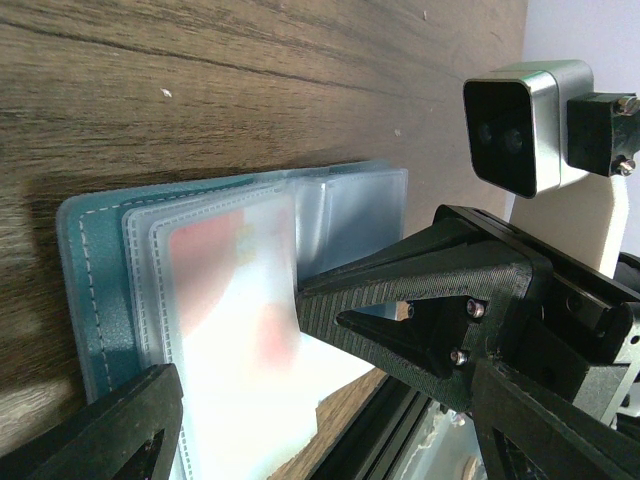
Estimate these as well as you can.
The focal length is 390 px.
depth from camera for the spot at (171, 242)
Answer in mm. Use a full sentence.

The spot at (171, 242) sits 91 mm from the camera.

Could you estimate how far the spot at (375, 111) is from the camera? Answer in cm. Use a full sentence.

Looking through the camera, the spot at (375, 111) is about 20 cm away.

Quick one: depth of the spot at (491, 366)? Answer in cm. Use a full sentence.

The spot at (491, 366) lies at roughly 9 cm from the camera.

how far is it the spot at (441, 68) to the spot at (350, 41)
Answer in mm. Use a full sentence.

The 3D distance between the spot at (441, 68) and the spot at (350, 41) comes to 136 mm.

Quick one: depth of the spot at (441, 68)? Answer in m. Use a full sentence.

Measured from the camera, the spot at (441, 68) is 0.28 m away.

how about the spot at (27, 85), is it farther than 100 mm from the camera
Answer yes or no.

no

